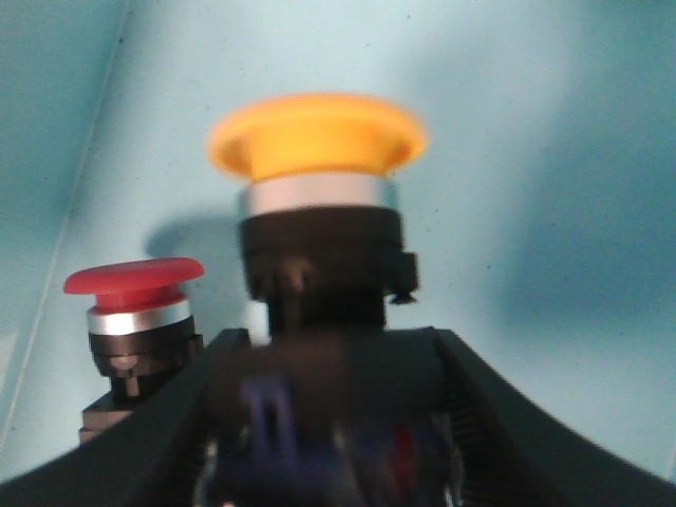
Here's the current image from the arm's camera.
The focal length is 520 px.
viewer distance to the red button seen at [142, 284]:
153mm
the red button seen at [142, 284] est. width:
15mm
